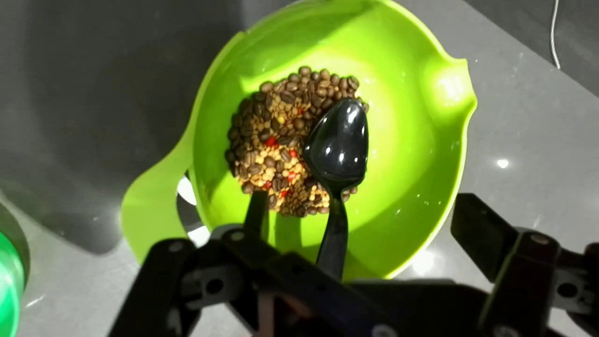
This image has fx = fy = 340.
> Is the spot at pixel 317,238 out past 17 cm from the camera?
Yep
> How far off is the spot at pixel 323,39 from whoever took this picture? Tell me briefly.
24.2 cm.
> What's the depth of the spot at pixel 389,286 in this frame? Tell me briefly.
Roughly 9.6 cm from the viewpoint.
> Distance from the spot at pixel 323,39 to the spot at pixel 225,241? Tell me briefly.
Approximately 17.9 cm.
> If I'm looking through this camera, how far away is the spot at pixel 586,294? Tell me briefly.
11.2 cm or so.
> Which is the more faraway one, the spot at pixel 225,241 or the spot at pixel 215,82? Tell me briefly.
The farther one is the spot at pixel 215,82.
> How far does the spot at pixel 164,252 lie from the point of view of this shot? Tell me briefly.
That's 10.3 cm.
